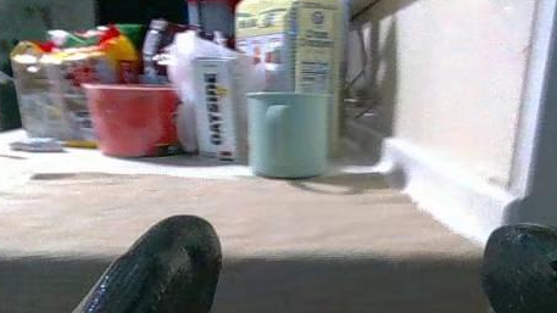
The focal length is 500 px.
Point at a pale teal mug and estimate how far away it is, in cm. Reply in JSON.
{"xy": [288, 121], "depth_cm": 44.2}
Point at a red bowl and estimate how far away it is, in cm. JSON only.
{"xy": [123, 133], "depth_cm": 55.9}
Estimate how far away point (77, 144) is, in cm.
64.7
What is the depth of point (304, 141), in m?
0.45
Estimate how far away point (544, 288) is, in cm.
7.9
